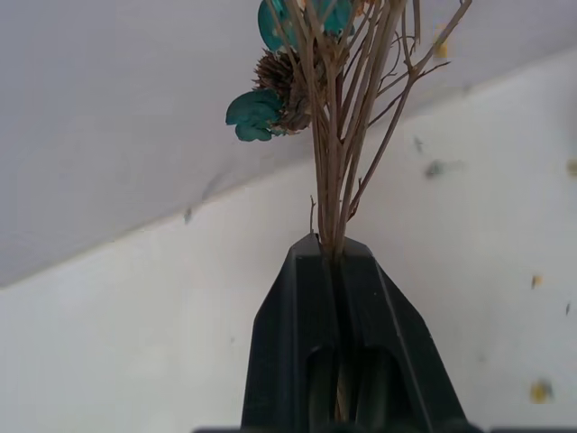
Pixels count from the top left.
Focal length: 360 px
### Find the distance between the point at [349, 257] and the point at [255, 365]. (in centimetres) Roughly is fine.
3 cm

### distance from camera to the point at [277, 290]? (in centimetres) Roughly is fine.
7 cm

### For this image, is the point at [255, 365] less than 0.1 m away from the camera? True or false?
true

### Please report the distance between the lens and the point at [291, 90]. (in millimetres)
102 mm

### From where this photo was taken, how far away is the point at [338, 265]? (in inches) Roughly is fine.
3 in

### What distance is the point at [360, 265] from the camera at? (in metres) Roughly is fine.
0.08 m

